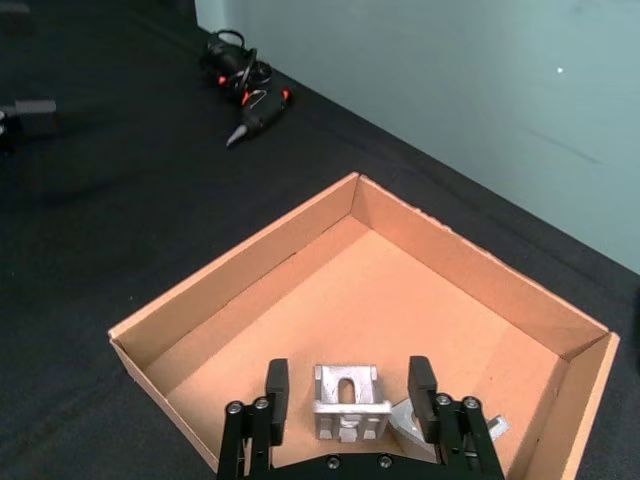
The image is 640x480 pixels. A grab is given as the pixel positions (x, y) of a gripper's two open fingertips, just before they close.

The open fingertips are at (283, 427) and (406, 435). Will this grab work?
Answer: Yes

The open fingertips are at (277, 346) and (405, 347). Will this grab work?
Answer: No

